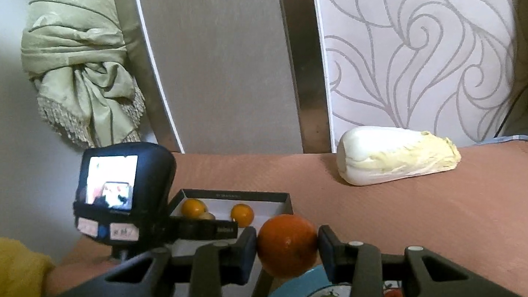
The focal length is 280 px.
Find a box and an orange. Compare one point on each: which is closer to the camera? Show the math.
Box: pixel (267, 204), depth ~ 36.2 cm
Orange: pixel (286, 239), depth ~ 13.1 cm
Depths: 13.1 < 36.2
Answer: orange
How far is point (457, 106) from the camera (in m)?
0.491
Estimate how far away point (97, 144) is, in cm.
47.1
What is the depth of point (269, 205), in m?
0.362
